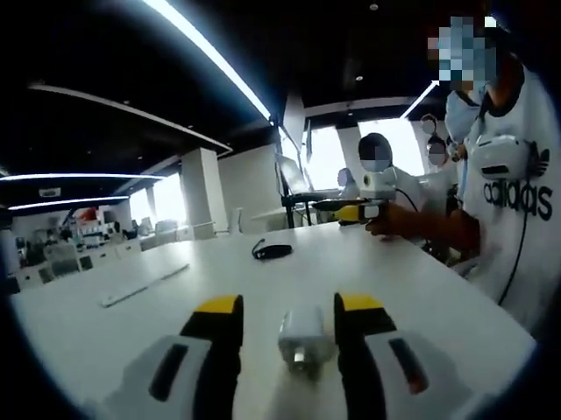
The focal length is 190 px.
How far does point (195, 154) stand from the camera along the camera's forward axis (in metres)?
4.025

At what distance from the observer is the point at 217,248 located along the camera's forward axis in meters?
0.680

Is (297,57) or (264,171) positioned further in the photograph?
(264,171)

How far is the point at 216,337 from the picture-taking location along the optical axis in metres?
0.065

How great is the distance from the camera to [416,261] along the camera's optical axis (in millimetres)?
232

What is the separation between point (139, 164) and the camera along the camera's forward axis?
13.029 feet

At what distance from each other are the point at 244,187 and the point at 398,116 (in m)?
5.013

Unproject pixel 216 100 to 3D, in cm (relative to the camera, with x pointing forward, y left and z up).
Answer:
(280.7, 122.9, 200.0)

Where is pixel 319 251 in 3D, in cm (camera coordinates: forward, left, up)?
(42.6, -8.4, -10.1)

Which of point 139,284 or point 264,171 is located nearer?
point 139,284

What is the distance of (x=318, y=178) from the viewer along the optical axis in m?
4.817

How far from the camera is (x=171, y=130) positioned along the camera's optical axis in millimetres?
3153

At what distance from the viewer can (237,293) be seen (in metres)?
0.274

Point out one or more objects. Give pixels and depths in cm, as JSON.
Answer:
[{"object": "charger adapter", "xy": [303, 335], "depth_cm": 10.9}]

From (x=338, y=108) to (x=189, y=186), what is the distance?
13.294 ft

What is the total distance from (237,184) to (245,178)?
321mm

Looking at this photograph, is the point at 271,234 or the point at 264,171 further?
the point at 264,171

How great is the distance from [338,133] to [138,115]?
189.28 inches
